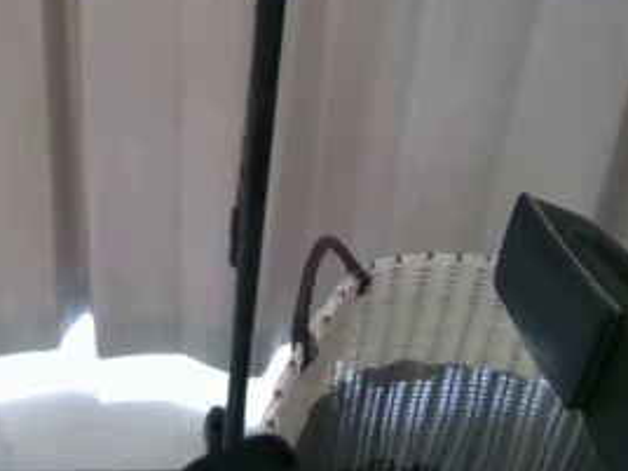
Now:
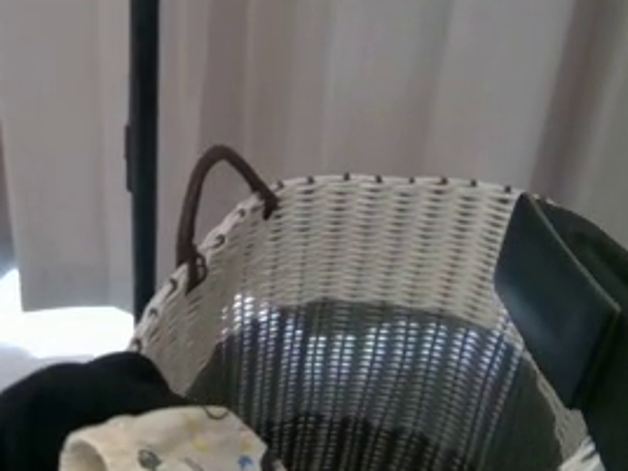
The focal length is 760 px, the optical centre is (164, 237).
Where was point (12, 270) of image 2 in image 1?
[88, 318]
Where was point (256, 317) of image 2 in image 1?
[344, 378]
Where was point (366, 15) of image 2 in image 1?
[429, 85]
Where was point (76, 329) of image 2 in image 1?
[151, 375]
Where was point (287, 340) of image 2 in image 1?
[368, 397]
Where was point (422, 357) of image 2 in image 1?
[491, 413]
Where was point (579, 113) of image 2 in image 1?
[624, 171]
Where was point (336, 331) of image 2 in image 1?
[412, 389]
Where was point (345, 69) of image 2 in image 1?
[408, 133]
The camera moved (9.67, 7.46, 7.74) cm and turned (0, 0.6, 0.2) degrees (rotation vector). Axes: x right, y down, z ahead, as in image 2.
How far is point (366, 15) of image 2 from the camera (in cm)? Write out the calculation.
Same point in image 1: (429, 85)
Lens distortion: small
Corrected for the turn = (429, 85) rotated by (0, -0.6, -0.2) degrees = (420, 85)
Parallax in y = 85 - 15 = 70 px
Pixels from centre = 85 - 237 = -152 px
Depth = (focal length * move down - pixels from centre * move ahead) / parallax = (760 * 7.46 - (-152) * 7.74) / 70 = (5669.6 - (-1176.48)) / 70 = 6846.08 / 70 = 97.8 cm
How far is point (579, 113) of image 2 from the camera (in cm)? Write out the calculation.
Same point in image 1: (624, 171)
Lens distortion: small
Corrected for the turn = (624, 171) rotated by (0, -0.6, -0.2) degrees = (613, 170)
Parallax in y = 170 - 113 = 57 px
Pixels from centre = 170 - 237 = -67 px
Depth = (focal length * move down - pixels from centre * move ahead) / parallax = (760 * 7.46 - (-67) * 7.74) / 57 = (5669.6 - (-518.58)) / 57 = 6188.18 / 57 = 108.6 cm
